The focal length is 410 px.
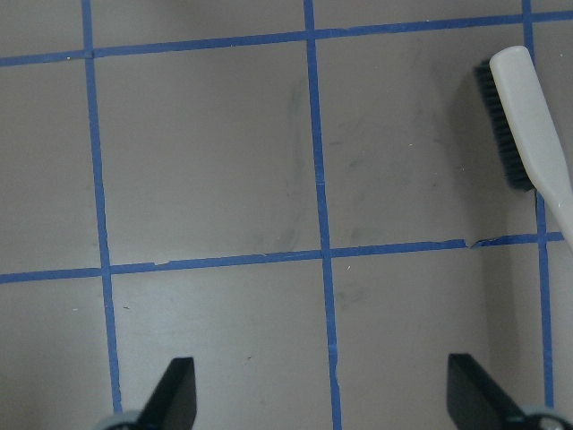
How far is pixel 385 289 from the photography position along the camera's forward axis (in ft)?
1.50

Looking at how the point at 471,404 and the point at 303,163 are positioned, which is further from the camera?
the point at 303,163

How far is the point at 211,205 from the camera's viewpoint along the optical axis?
0.46 meters

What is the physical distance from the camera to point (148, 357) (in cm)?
46.3

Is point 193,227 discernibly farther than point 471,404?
Yes

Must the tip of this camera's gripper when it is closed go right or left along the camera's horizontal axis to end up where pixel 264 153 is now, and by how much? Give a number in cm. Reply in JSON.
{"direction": "left", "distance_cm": 4.1}

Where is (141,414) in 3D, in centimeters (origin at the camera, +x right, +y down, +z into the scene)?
(-4.0, 5.4, 11.1)

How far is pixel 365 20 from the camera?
448 millimetres

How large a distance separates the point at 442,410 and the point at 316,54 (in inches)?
16.51

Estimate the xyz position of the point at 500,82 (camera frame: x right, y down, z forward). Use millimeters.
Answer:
(203, -126, 402)

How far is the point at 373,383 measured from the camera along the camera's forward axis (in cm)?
46.2

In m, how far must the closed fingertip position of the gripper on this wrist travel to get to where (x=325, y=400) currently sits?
0.34

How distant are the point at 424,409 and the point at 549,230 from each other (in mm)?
242

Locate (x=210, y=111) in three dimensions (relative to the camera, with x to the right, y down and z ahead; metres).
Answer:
(-0.089, -0.110, 0.453)

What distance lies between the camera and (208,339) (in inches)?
18.18

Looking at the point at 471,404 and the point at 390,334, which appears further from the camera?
the point at 390,334

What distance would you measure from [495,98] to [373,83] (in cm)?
13.3

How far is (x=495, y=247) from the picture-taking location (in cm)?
45.5

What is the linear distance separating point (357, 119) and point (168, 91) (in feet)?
0.68

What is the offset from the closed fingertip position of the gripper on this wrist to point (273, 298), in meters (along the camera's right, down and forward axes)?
(-0.031, 0.036, 0.300)

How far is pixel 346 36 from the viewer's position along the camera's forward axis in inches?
17.68

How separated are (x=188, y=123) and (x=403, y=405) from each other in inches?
15.51

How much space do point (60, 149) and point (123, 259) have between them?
139 mm

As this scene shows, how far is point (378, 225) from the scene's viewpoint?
1.495 feet

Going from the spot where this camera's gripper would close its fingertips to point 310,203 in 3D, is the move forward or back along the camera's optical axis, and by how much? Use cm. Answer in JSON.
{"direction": "forward", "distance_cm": 29.6}
